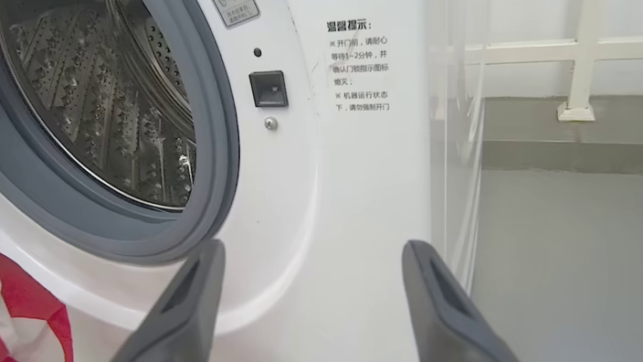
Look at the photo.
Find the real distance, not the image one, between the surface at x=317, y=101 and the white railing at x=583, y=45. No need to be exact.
The distance of the surface at x=317, y=101 from the white railing at x=583, y=45 is about 0.82 metres.

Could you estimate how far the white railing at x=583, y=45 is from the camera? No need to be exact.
The camera sees the white railing at x=583, y=45 at a depth of 0.85 metres.

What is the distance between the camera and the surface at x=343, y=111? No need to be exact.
The surface at x=343, y=111 appears at a camera distance of 0.23 metres.

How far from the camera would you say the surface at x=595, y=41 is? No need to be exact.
Along the camera's viewing axis, the surface at x=595, y=41 is 0.84 metres out.

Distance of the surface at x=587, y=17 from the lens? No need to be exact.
The estimated depth of the surface at x=587, y=17 from the camera is 0.82 metres.

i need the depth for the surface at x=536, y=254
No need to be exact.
From where the picture was taken, the surface at x=536, y=254 is about 0.73 metres away.

